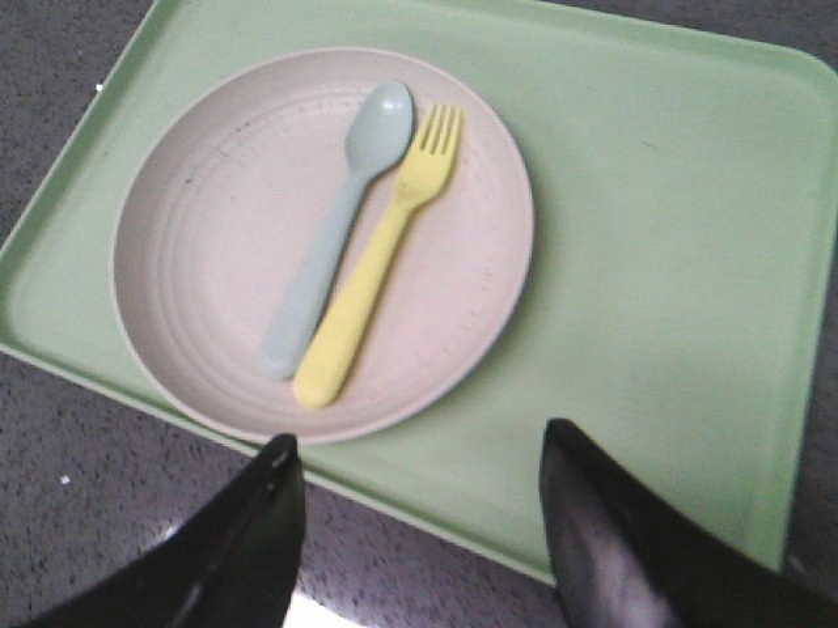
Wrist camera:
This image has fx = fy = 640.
Operator question: is the plate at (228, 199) to the gripper's left in this view? Return a boolean.
Answer:
True
What's the along-axis gap between the gripper tips and the plate?
Answer:
0.241 m
Distance the end effector must still advance to draw even with the yellow fork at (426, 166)?
Answer:
0.233 m
Find how much the yellow fork is above or below the end effector axis, per the wrist camera.
Answer:
0.019 m up
